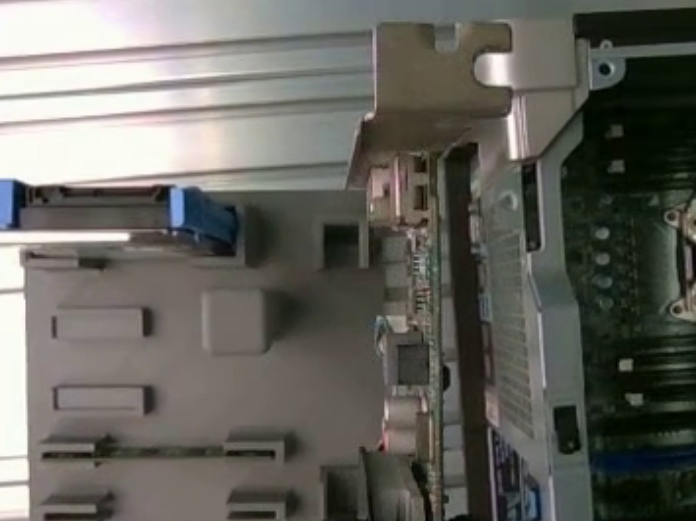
Q: What's the depth of the point at (26, 469) in this frame?
(A) 48.3 cm
(B) 24.7 cm
A: (A) 48.3 cm
Q: Is the point at (169, 408) nearer the camera than the gpu @ (416, 361) is?
(A) Yes
(B) No
A: (B) No
Q: Under 70 cm from the camera, the point at (283, 424)?
(A) No
(B) Yes
A: (B) Yes
Q: Which one is less deep in the scene, the point at (361, 61) or the point at (112, 218)?
(A) the point at (361, 61)
(B) the point at (112, 218)
A: (B) the point at (112, 218)
